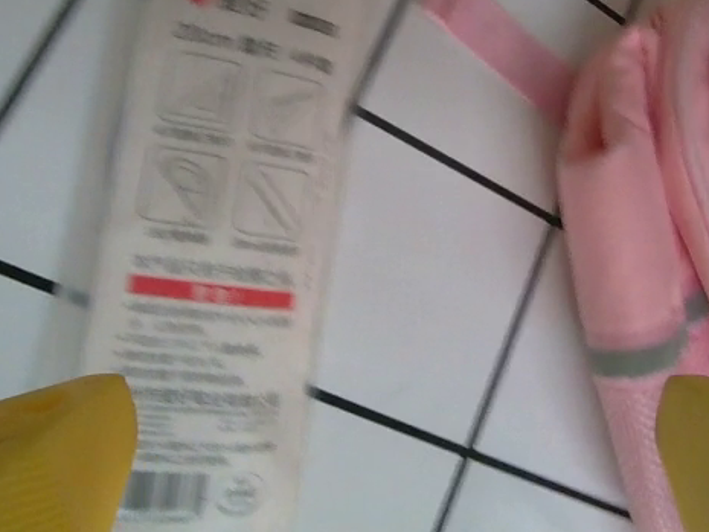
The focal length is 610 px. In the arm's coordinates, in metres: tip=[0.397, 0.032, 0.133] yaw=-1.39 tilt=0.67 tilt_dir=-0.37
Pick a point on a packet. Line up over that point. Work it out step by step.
Packet: at (227, 212)
Spot straight below the gripper: (253, 316)
Error right in the picture ≈ -0.010 m
Error up in the picture ≈ 0.035 m
Picture right, in the arm's axes = (cos(yaw), sin(yaw)) = (cos(-1.39), sin(-1.39)) = (0.180, -0.984)
Picture up, in the arm's axes = (-sin(yaw), cos(yaw)) = (0.984, 0.180)
Move = error right · picture right + error up · picture up = -0.010 · (0.180, -0.984) + 0.035 · (0.984, 0.180) = (0.033, 0.016) m
Target = tip + move = (0.397, 0.032) + (0.033, 0.016) = (0.430, 0.048) m
Distance to move = √(0.033² + 0.016²) = 0.037 m
Already lined up (within 0.02 m)? 0.037 ≥ 0.02, so no
